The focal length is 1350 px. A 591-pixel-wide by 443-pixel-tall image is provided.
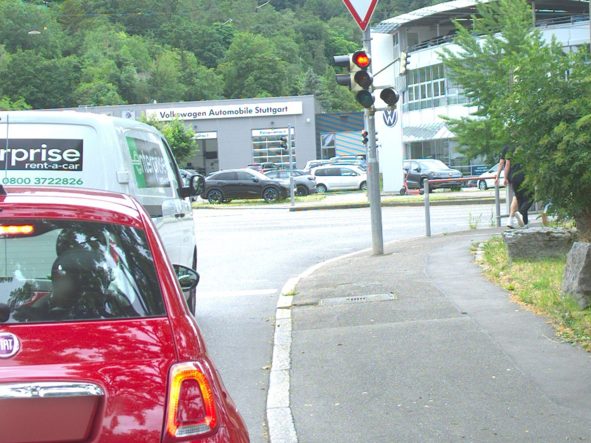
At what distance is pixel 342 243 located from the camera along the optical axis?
23566mm

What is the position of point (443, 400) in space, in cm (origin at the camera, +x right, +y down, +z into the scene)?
(92, 110, 837)

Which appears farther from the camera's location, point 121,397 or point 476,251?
point 476,251

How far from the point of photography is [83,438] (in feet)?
13.2

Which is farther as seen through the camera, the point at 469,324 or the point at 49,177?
the point at 469,324

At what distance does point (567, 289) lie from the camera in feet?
42.6

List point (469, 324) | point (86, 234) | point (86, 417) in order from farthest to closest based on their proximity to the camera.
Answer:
point (469, 324) → point (86, 234) → point (86, 417)

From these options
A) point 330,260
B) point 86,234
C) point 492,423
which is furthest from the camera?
point 330,260

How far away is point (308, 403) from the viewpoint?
8.57m

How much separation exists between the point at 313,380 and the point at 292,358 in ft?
3.30

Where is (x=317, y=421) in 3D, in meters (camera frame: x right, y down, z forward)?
(0.13, 1.17, 7.97)

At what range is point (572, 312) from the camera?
11152mm

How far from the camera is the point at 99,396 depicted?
13.6 feet

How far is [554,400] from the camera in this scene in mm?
8226

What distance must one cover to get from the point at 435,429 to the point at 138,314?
141 inches

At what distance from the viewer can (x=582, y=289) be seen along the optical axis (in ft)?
37.5

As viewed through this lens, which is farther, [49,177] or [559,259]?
[559,259]

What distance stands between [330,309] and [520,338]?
316cm

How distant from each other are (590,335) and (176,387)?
6.53 meters

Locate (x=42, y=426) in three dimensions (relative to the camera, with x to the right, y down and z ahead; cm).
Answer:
(-76, 61, 407)

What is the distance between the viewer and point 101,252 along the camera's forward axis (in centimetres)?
506

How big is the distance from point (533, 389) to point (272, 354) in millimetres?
3117

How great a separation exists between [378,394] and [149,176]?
2.45 m
